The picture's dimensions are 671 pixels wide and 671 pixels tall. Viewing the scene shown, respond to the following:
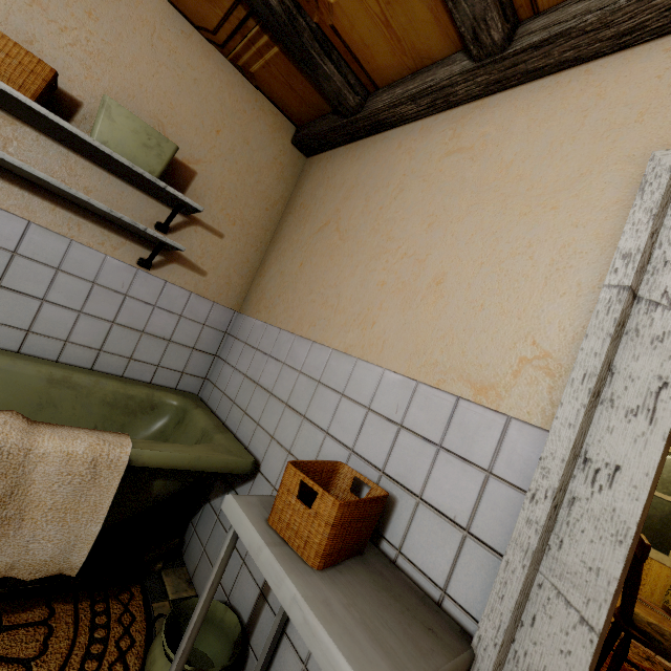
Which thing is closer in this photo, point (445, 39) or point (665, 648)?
point (445, 39)

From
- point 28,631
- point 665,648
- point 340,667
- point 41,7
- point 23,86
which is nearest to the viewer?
point 340,667

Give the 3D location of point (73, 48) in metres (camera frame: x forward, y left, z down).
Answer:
(1.72, 1.34, -1.47)

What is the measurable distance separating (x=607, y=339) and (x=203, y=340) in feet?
7.53

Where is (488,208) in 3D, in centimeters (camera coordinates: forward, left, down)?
(134, -61, -51)

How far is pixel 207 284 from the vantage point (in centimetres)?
238

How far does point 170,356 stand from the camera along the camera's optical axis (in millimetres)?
2326

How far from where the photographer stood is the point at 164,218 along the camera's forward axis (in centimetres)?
213

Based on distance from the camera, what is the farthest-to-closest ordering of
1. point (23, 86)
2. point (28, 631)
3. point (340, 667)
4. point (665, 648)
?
point (665, 648) > point (23, 86) > point (28, 631) > point (340, 667)

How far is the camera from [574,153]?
1171 mm

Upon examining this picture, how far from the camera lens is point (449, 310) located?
4.27 ft

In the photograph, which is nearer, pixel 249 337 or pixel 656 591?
pixel 249 337

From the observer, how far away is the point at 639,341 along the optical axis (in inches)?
34.4

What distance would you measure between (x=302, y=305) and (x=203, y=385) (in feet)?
3.59

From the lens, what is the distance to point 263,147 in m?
2.43

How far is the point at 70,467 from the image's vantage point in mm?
1177

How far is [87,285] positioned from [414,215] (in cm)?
188

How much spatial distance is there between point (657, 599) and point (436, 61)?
269 inches

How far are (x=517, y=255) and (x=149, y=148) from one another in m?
1.85

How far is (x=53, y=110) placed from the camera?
172cm

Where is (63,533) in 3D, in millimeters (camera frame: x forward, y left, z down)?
(1178, 955, 694)

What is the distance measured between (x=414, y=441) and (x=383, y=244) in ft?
3.19

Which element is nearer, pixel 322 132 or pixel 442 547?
pixel 442 547
